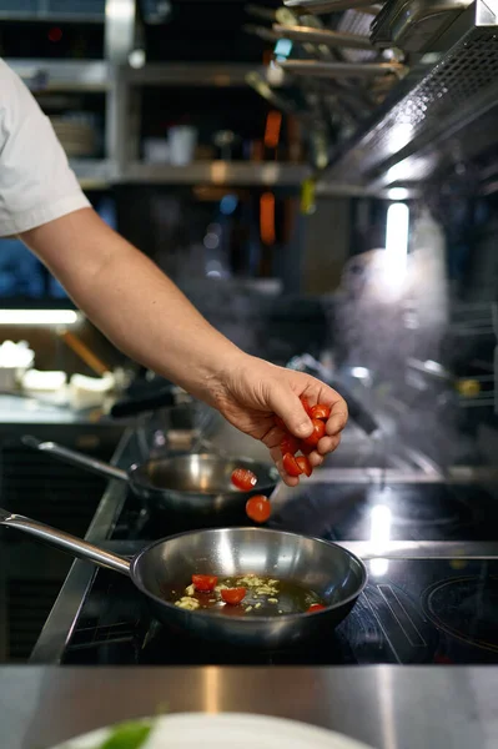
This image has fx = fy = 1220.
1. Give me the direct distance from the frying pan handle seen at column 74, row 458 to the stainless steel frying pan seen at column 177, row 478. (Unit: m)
~0.19 m
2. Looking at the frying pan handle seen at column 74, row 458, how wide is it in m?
~0.02 m
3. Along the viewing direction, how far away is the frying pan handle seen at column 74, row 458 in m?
~2.02 m
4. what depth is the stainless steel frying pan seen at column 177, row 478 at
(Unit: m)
~2.09 m
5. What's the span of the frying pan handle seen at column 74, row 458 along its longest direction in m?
~0.19 m
